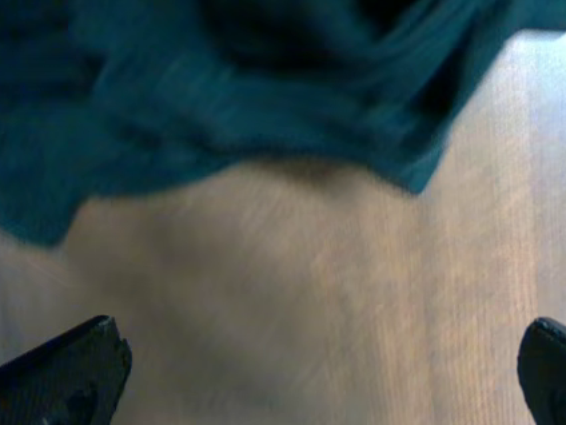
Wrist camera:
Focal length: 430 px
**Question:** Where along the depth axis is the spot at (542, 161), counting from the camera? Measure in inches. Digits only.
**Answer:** 6.7

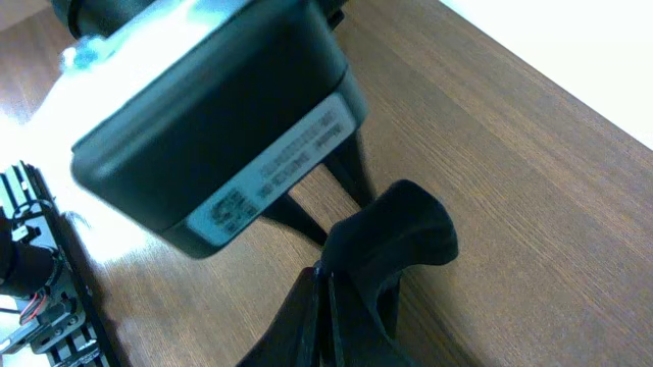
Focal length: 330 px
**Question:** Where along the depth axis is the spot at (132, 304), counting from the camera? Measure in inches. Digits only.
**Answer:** 17.2

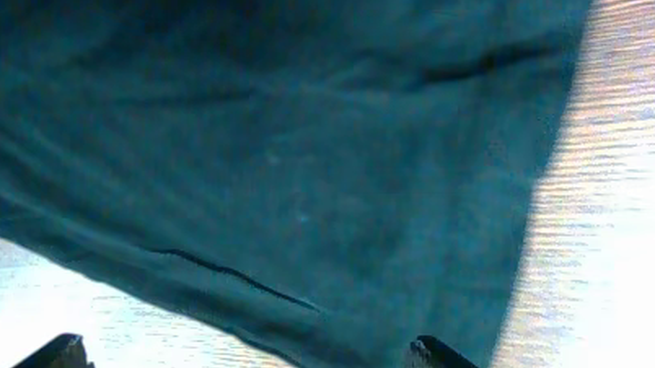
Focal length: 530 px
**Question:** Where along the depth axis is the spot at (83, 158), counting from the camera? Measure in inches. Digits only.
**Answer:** 9.0

